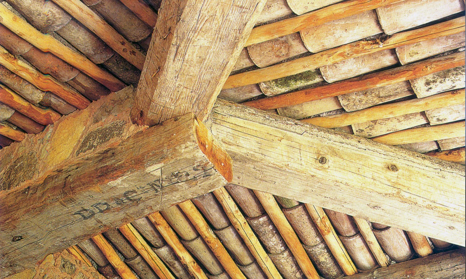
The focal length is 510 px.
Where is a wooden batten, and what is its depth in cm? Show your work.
Pixel: (344, 54)
Opposite edges: (225, 83), (463, 22)
Size in the image = √((463 − 225)² + (83 − 22)²) = 246 px
Physical size ≈ 110.0 cm
Distance = focal length × physical size ÷ size in the image = 510 × 110.0 ÷ 246 = 228.0 cm
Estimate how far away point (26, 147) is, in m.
2.612
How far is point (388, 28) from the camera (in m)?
2.176
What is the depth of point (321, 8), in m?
2.156
